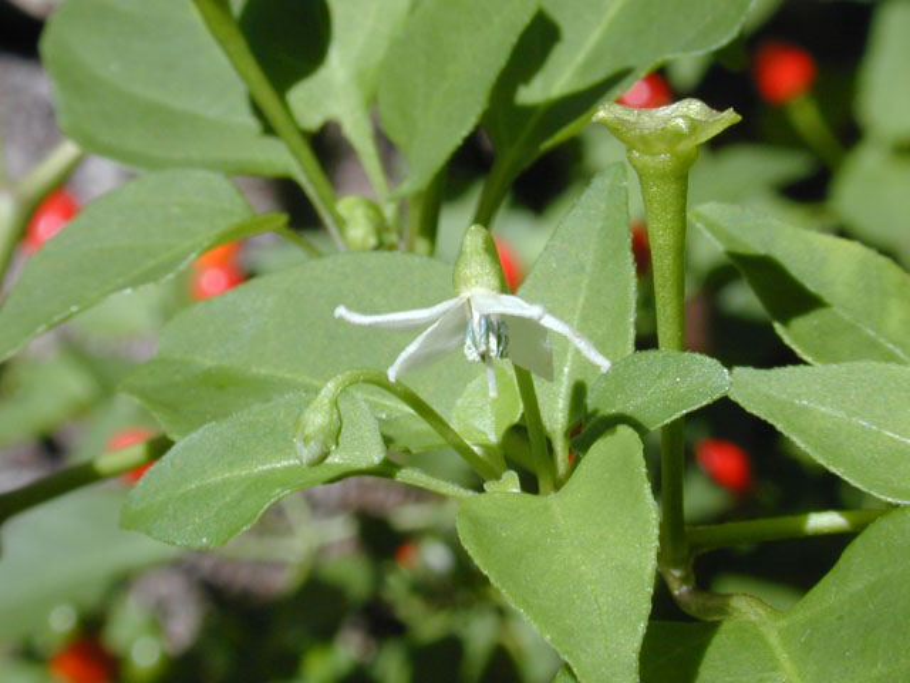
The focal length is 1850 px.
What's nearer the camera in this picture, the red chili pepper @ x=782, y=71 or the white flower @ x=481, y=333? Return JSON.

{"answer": "white flower"}

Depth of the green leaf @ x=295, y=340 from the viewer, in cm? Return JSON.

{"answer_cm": 8.8}

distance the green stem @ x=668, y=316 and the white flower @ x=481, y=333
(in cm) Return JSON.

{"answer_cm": 0.9}

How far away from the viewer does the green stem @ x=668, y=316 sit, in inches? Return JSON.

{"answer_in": 3.1}

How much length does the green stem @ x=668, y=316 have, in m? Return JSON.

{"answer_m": 0.017}

